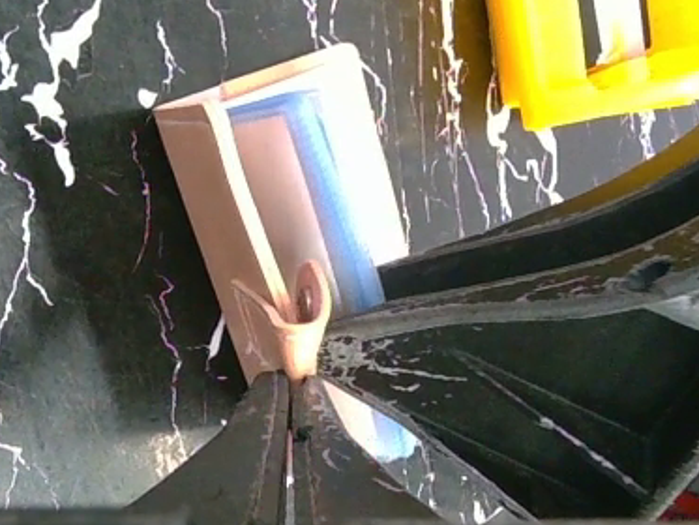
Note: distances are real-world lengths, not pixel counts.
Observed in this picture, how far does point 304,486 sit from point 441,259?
0.335ft

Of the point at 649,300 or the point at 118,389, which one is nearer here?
the point at 649,300

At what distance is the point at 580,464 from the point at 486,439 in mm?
21

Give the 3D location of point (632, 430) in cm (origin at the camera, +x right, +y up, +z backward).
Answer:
(5.7, -3.4, -15.1)

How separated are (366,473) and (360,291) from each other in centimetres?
7.8

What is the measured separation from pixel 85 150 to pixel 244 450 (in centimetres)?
12.4

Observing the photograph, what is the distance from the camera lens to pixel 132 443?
0.20 meters

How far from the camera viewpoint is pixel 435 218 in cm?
31.1

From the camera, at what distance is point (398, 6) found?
29.3cm

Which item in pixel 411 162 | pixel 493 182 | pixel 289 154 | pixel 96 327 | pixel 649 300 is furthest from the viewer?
pixel 493 182

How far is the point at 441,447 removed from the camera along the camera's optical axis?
6.68 inches

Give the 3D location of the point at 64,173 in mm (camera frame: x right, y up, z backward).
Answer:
(-75, 23, -188)

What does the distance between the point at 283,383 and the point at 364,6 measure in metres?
0.19

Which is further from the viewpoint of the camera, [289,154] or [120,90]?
[120,90]

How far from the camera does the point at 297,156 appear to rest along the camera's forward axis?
0.536 ft

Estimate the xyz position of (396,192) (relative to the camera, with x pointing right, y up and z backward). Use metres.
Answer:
(0.018, 0.027, -0.291)

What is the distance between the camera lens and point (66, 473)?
187mm

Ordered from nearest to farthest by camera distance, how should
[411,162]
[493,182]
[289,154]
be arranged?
[289,154], [411,162], [493,182]

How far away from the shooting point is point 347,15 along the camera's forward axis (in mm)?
271

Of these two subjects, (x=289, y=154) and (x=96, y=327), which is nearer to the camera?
(x=289, y=154)

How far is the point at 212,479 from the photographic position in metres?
0.09

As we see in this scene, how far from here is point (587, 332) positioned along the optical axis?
145 millimetres

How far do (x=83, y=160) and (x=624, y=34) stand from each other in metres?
0.31
